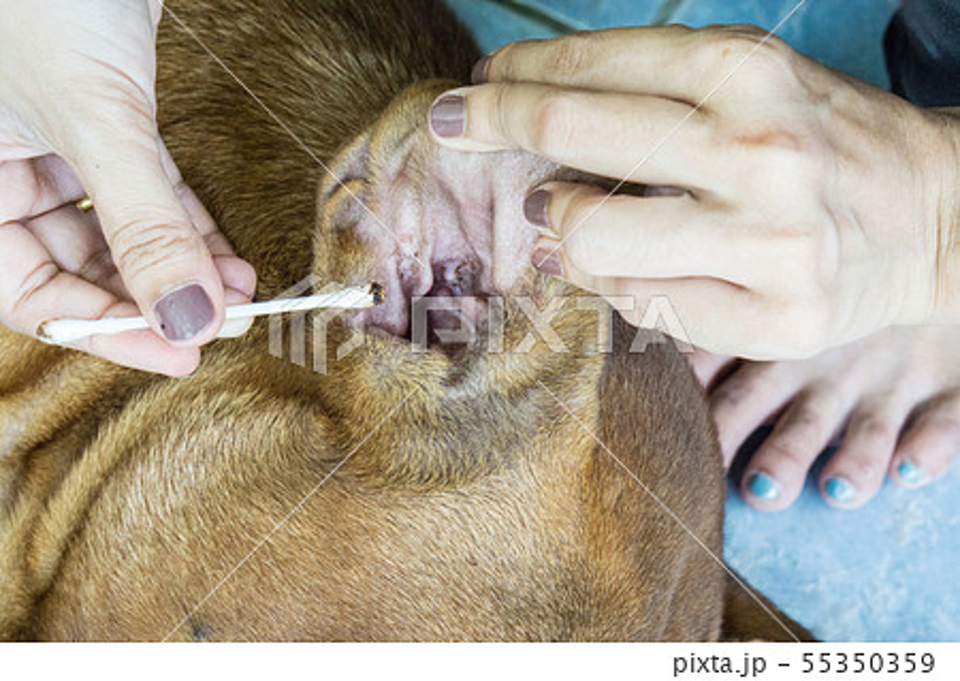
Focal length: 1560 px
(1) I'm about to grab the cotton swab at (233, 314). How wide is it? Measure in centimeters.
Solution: 0.5 centimeters
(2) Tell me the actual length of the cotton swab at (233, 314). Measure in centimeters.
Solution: 7.2 centimeters
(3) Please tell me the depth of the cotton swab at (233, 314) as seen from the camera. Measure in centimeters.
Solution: 32.2 centimeters
